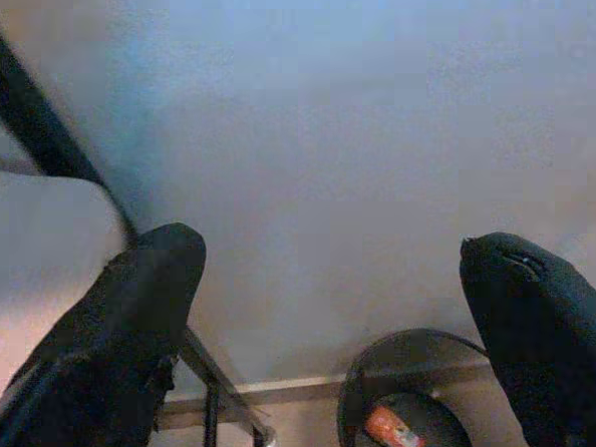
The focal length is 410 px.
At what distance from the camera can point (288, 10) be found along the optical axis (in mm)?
216

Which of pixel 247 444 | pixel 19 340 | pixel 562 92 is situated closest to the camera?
pixel 19 340

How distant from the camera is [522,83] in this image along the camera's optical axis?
27.0cm

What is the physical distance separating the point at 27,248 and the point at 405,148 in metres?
0.249

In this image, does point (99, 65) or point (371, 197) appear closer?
point (99, 65)

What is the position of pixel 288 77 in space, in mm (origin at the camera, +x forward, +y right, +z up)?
(249, -6, 89)

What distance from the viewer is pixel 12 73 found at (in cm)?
21.3

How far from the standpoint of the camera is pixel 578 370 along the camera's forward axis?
2.42 inches

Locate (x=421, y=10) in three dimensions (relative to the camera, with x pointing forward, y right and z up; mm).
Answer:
(223, 68, 118)

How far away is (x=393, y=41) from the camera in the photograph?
9.28 inches

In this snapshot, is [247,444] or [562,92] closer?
[562,92]

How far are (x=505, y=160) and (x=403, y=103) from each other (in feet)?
0.376

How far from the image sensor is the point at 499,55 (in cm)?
25.1

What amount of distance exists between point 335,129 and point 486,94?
10.4 centimetres

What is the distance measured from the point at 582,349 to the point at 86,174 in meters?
0.276

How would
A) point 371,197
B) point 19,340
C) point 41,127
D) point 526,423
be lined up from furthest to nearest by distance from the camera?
point 371,197, point 41,127, point 19,340, point 526,423

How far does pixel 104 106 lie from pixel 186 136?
5.2cm

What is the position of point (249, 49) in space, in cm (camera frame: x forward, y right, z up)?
(23.2, -2.8, 9.9)

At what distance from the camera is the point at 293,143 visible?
0.957 ft

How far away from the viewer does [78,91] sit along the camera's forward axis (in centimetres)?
24.0

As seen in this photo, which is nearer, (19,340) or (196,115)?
(19,340)

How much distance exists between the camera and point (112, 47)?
0.730 feet
